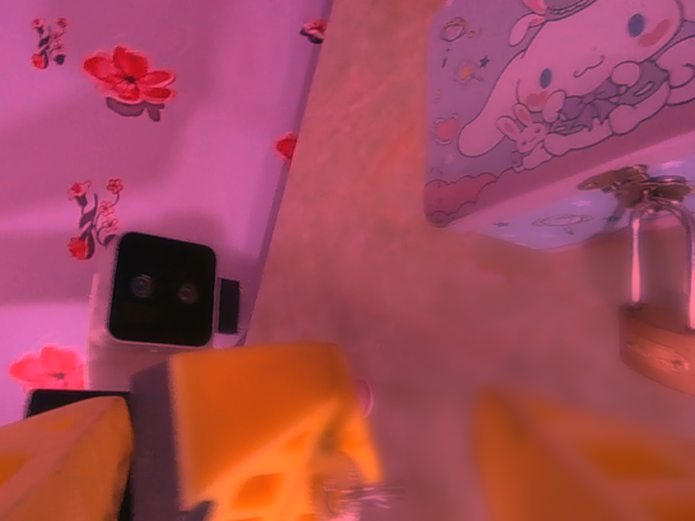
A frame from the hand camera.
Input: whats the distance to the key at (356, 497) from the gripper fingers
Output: 3.2 centimetres
